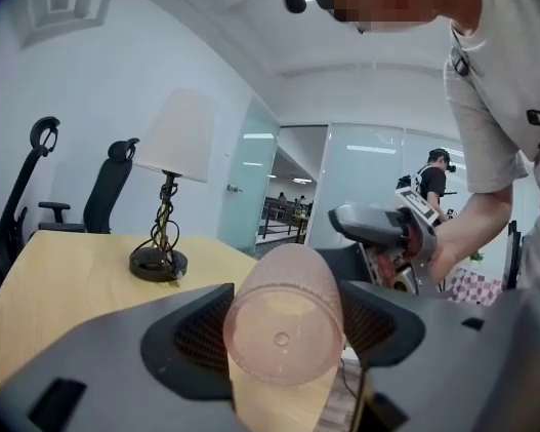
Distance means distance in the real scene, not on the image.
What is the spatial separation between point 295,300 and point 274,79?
3.204m

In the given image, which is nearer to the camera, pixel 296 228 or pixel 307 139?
pixel 307 139

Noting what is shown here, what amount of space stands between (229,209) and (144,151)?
71.46 inches

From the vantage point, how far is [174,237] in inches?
20.26

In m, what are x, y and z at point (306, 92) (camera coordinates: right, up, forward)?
(0.594, 2.089, 2.141)

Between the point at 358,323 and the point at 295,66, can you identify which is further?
the point at 295,66

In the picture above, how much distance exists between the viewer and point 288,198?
404.6 cm

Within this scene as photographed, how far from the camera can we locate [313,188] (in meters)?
3.773

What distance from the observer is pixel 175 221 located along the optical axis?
1414mm

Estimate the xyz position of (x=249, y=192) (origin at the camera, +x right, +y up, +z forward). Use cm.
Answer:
(-30.4, 34.7, 225.9)

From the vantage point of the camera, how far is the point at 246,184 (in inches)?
85.21

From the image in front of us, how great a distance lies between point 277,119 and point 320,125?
0.763 m

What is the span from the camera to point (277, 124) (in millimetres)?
2406

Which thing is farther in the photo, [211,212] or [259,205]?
[259,205]

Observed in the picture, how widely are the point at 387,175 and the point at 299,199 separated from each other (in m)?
2.427

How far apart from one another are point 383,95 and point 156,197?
3.084 meters

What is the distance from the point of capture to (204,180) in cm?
29.2

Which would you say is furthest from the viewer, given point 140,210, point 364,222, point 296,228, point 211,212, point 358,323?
point 296,228

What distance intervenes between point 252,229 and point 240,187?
30.22 inches

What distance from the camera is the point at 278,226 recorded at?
4.245m

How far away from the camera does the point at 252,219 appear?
2.468 meters

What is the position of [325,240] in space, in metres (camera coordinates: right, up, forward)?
(0.754, -0.343, 2.026)

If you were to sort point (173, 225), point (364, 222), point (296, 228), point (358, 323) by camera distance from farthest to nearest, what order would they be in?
1. point (296, 228)
2. point (173, 225)
3. point (364, 222)
4. point (358, 323)
